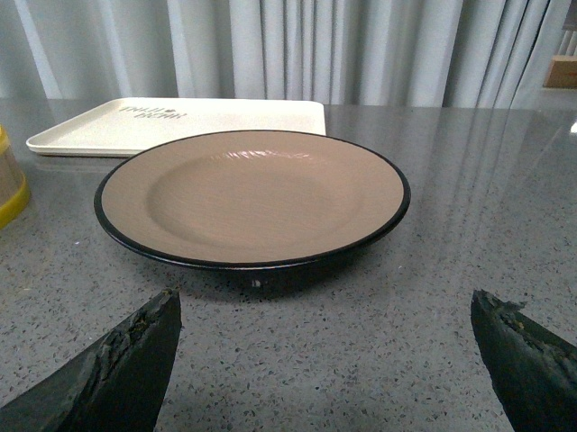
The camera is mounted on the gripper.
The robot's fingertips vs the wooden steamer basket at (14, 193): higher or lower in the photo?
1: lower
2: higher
1
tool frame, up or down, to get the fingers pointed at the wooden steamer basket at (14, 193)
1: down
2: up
1
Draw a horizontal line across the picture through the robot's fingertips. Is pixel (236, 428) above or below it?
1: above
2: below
2
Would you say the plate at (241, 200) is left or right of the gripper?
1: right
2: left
2
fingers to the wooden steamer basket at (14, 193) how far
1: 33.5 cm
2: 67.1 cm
1
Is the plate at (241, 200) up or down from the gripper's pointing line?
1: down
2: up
1
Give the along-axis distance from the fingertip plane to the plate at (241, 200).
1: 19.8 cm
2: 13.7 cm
1
